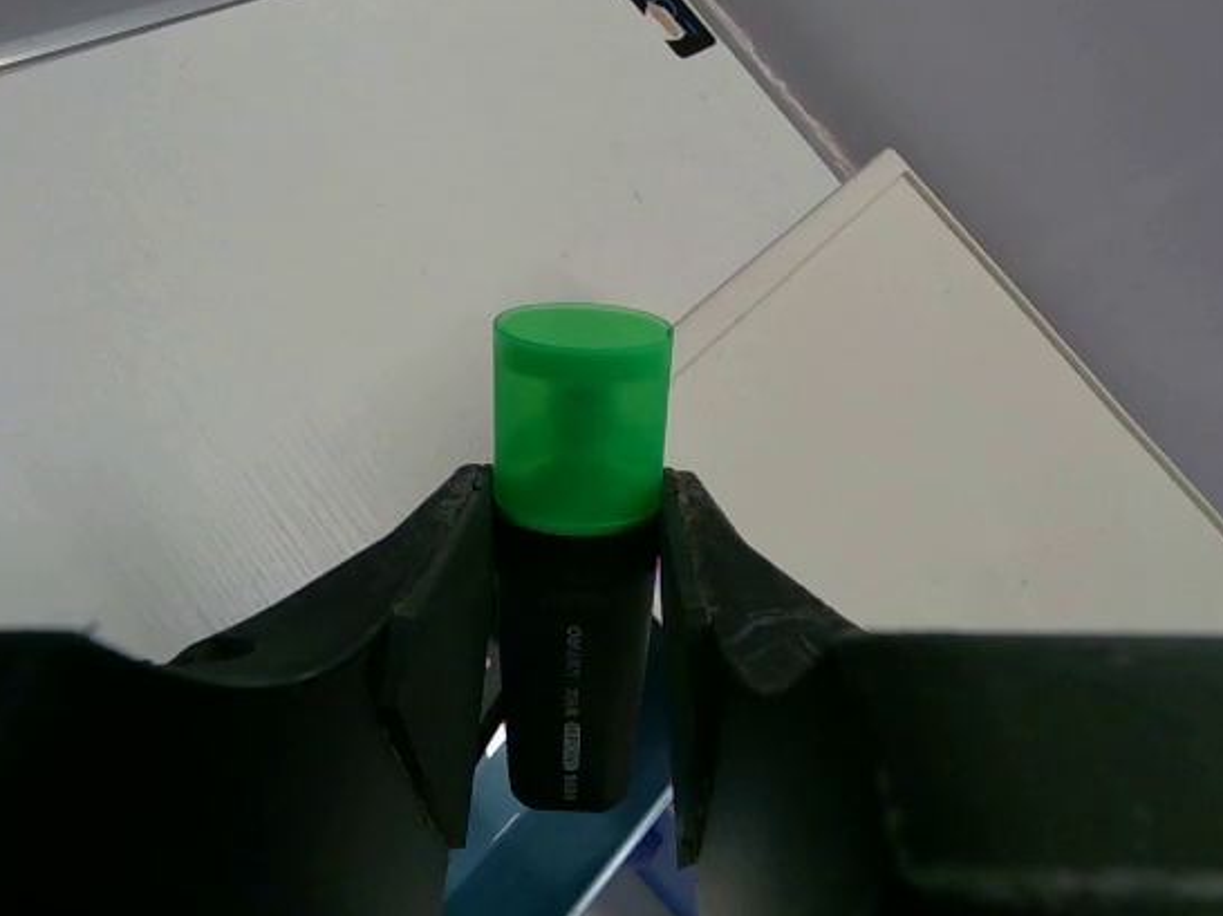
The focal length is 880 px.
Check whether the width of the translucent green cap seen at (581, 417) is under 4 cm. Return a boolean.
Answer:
True
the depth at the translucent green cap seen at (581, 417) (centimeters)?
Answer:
Approximately 12.7 cm
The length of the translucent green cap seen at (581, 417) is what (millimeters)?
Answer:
Approximately 37 mm
